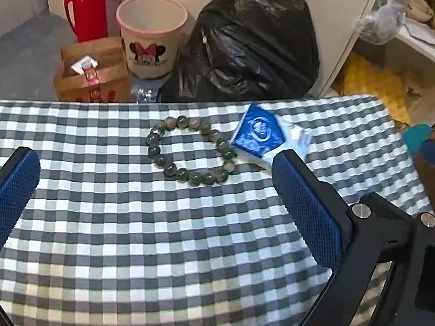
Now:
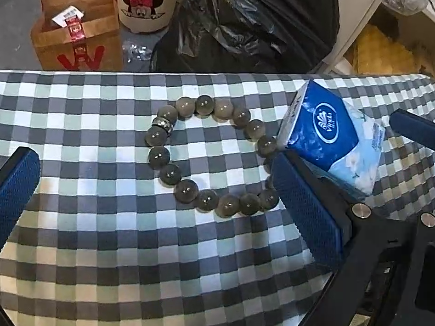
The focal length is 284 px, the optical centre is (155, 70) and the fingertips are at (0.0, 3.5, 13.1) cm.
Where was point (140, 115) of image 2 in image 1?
[143, 128]
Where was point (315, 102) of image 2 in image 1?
[253, 118]
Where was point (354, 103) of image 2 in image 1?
[290, 118]
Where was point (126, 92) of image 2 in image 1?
[131, 115]
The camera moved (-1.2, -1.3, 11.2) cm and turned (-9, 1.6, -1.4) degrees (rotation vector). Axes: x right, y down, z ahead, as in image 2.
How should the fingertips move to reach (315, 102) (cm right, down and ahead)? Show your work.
Match in image 1: (253, 118)
Lens distortion: too large to triangulate
Depth ≈ 15.2 cm
Right of the camera ≈ 9.7 cm
Down from the camera ≈ 2.0 cm
Offset = (right, down, depth) − fingertips = (9.7, 2.0, 15.2) − (0.0, 3.5, 13.1) = (9.7, -1.5, 2.1) cm
If I closed now, would that point be between the fingertips? no
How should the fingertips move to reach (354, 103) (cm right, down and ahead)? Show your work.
Match in image 1: (290, 118)
Lens distortion: too large to triangulate
Depth ≈ 17.5 cm
Right of the camera ≈ 15.1 cm
Down from the camera ≈ 2.5 cm
Offset = (right, down, depth) − fingertips = (15.1, 2.5, 17.5) − (0.0, 3.5, 13.1) = (15.1, -1.0, 4.4) cm
If I closed now, would that point be between the fingertips? no
